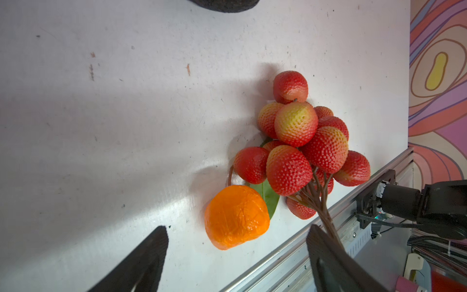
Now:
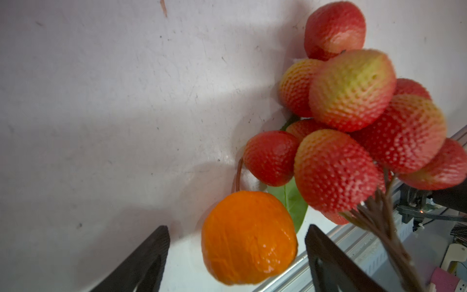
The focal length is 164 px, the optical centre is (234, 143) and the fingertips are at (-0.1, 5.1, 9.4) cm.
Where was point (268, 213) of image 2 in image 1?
[250, 196]
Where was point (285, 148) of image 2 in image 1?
[261, 156]
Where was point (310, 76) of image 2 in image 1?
[275, 113]
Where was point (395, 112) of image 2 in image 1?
[321, 136]
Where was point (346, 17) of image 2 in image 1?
[294, 81]
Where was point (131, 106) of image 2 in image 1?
[164, 127]
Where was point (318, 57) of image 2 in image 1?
[281, 102]
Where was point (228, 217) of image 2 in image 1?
[224, 198]
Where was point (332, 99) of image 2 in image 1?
[284, 127]
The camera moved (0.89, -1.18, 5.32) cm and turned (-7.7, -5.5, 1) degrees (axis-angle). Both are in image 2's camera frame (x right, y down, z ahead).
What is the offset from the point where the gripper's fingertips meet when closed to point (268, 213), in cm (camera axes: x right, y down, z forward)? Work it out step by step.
Same point in image 1: (250, 196)
Lens distortion: small
Without the rotation = (250, 196) rotated by (7.7, 5.5, -1) degrees = (266, 173)
Shift in y = 173 - 213 = -40 px
Pixels from centre = 173 - 143 = 30 px
Depth = (focal length * move down - pixels from centre * move ahead) / shift = (164 * (-1.18) - 30 * 5.32) / (-40) = (-193.52 - 159.6) / (-40) = -353.12 / (-40) = 8.8 cm
Right of the camera ≈ 1.8 cm
Down from the camera ≈ 3.5 cm
Offset = (right, down, depth) - fingertips = (1.8, 3.5, 8.8) - (-0.1, 5.1, 9.4) = (1.9, -1.6, -0.6) cm
Between the fingers? maybe
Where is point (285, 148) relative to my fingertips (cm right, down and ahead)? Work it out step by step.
Same point in image 1: (261, 156)
Lens distortion: small
Without the rotation = (261, 156) rotated by (7.7, 5.5, -1) degrees = (277, 133)
Shift in y = 133 - 148 = -15 px
Pixels from centre = 133 - 143 = -10 px
Depth = (focal length * move down - pixels from centre * move ahead) / shift = (164 * (-1.18) - (-10) * 5.32) / (-15) = (-193.52 - (-53.2)) / (-15) = -140.32 / (-15) = 9.4 cm
Right of the camera = (x - centre x) * depth / focal length = (285 - 234) * 9.4 / 164 = 2.9 cm
Down from the camera = (y - centre y) * depth / focal length = (148 - 143) * 9.4 / 164 = 0.3 cm
Offset = (right, down, depth) - fingertips = (2.9, 0.3, 9.4) - (-0.1, 5.1, 9.4) = (3.0, -4.8, 0.0) cm
Between the fingers? no
